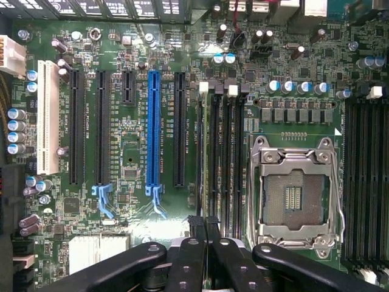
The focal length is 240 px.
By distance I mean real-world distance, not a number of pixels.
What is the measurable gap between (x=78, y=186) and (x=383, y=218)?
25.7cm

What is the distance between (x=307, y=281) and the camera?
0.08m

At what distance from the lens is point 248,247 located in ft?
0.65

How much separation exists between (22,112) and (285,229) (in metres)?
0.23

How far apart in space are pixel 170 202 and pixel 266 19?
169 mm

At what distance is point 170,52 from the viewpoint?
0.639ft

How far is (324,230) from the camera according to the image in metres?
0.20

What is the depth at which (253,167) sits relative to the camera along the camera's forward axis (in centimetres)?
19.7

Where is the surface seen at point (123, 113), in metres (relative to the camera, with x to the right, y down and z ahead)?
(-0.057, -0.029, 0.194)

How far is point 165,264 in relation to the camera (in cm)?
9.5

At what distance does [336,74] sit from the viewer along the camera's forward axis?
200 mm

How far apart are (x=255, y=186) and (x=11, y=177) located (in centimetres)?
18.7

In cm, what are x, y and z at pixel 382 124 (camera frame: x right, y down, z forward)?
(15.9, -2.0, 19.9)

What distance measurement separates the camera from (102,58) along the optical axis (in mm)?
192

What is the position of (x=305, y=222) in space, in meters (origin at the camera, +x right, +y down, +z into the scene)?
(0.093, 0.061, 0.198)

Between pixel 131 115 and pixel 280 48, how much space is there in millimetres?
134

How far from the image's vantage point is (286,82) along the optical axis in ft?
0.63

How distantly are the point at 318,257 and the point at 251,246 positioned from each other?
59mm
